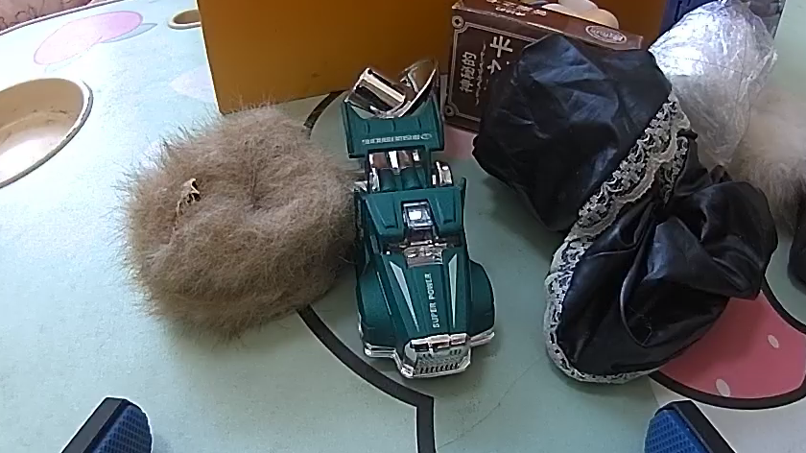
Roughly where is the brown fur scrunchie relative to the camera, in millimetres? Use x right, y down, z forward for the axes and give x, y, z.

(-32, -4, 119)

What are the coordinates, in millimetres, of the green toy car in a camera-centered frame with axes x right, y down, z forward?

(5, 12, 118)

